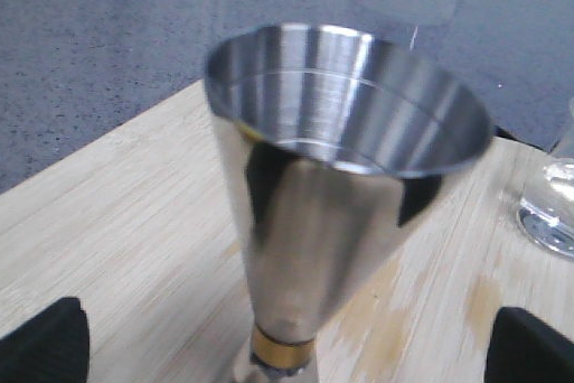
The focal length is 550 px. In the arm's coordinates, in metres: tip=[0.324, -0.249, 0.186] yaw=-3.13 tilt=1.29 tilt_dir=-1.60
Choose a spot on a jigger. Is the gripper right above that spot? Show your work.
Jigger: at (344, 132)
Spot straight below the gripper: (291, 341)
Offset right in the picture ≈ 0.003 m
Offset up in the picture ≈ 0.022 m
Picture right, in the arm's axes = (cos(yaw), sin(yaw)) = (cos(-3.13), sin(-3.13)) = (-1.000, -0.012)
Picture up, in the arm's axes = (-sin(yaw), cos(yaw)) = (0.012, -1.000)
Move = offset right × picture right + offset up × picture up = 0.003 × (-1.000, -0.012) + 0.022 × (0.012, -1.000) = (-0.003, -0.022) m
Target = tip + move = (0.324, -0.249) + (-0.003, -0.022) = (0.321, -0.271) m
Distance to move = √((-0.003)² + (-0.022)²) = 0.022 m
Lined up (within 0.02 m)? 0.022 ≥ 0.02, so no
